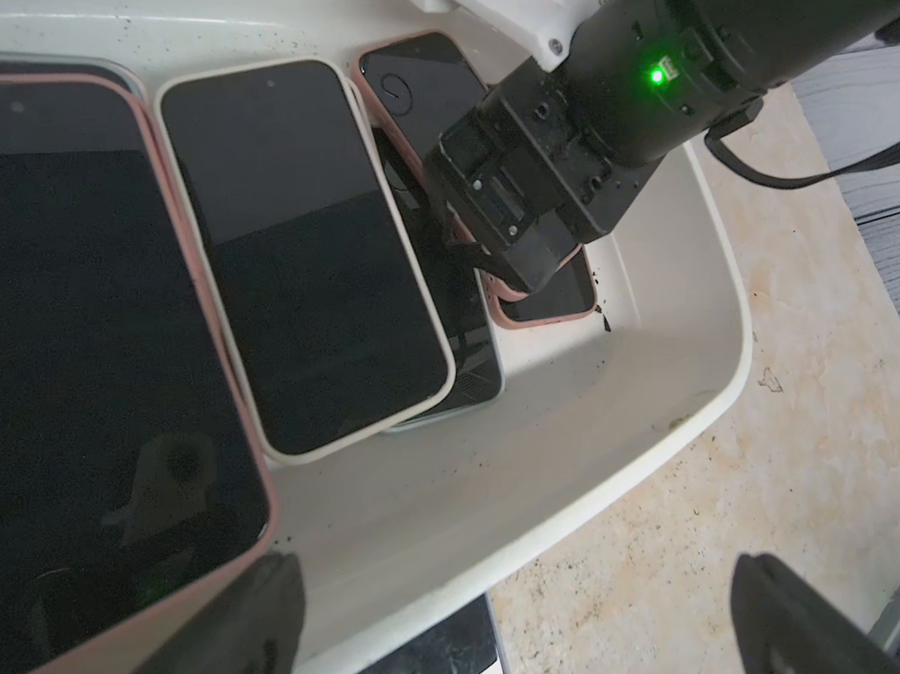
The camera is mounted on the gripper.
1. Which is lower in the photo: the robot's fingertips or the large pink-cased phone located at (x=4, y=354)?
The robot's fingertips.
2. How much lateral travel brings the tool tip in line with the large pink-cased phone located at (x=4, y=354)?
Left 4.9 in.
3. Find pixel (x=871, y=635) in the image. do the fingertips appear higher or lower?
Higher.
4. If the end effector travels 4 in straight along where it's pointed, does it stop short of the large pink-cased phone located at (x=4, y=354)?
No.
